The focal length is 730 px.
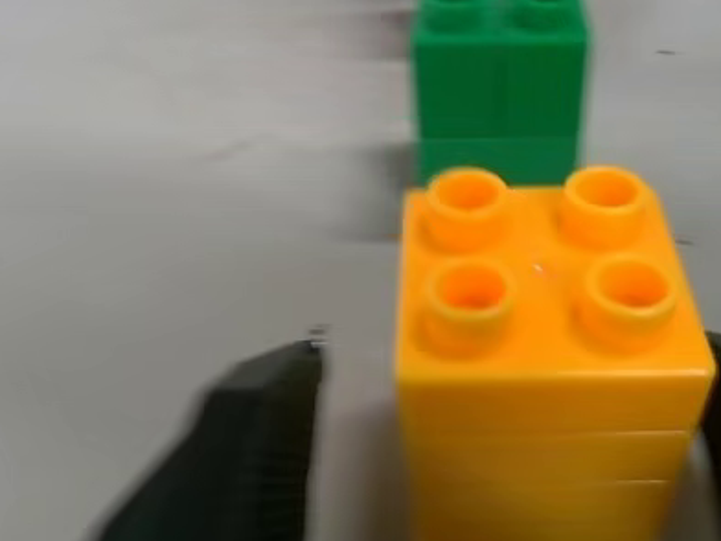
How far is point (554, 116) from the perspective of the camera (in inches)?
5.03

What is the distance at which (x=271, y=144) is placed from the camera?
0.17 m

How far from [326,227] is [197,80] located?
0.07 m

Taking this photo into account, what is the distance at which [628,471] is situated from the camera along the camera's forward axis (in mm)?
82

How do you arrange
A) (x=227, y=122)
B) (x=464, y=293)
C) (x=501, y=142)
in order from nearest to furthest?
(x=464, y=293) < (x=501, y=142) < (x=227, y=122)

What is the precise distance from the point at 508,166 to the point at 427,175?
0.01 m

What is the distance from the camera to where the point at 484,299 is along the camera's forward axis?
0.269 feet

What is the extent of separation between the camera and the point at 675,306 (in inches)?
3.04

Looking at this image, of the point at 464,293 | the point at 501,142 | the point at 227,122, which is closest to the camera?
the point at 464,293

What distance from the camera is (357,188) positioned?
6.17 inches

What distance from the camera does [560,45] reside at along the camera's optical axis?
0.12 meters

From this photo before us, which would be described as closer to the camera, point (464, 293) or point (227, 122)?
point (464, 293)

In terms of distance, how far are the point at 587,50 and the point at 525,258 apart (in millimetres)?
52

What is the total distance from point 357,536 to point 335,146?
98 millimetres

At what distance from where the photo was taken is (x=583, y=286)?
3.03 inches

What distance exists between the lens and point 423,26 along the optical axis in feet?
0.42

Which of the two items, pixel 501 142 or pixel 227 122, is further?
pixel 227 122

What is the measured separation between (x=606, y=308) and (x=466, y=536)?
1.36 inches

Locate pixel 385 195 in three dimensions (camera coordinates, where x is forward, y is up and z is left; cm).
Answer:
(15.5, 1.6, -0.6)

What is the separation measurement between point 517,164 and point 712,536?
0.07 m

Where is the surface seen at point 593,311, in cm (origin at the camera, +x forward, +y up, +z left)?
(7.5, -0.4, -2.5)

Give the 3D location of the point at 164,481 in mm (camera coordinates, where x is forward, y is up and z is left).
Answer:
(71, -20, 19)
